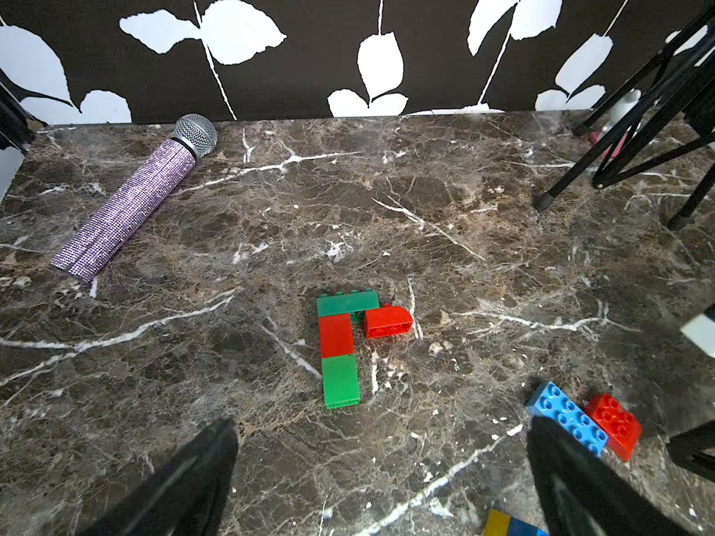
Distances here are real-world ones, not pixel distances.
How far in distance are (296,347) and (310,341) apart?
15mm

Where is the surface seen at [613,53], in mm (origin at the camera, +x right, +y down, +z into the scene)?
(445, -348, 483)

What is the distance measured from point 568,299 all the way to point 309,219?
1.121ft

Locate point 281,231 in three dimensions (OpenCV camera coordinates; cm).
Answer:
(-9.5, -4.4, 38.9)

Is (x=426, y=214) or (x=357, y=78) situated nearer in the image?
(x=426, y=214)

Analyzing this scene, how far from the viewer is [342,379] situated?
0.28 m

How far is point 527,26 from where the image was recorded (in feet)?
1.44

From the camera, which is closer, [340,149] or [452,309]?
[452,309]

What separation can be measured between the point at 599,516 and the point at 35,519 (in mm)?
382

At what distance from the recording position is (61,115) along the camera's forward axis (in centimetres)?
48.1

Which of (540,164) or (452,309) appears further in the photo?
(540,164)

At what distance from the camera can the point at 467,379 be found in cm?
31.0

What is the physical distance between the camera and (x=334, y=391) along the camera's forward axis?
27.2 centimetres

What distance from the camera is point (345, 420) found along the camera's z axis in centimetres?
29.1

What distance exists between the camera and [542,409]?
0.28 metres

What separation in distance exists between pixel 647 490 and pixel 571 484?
325mm

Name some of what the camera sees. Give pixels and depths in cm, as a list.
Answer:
- light green brick (341,380): 27.7 cm
- table (466,232): 39.8 cm
- dark green brick (348,304): 31.1 cm
- curved red brick (388,320): 30.4 cm
- flat red brick (336,335): 29.6 cm

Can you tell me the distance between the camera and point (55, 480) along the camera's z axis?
0.27 meters
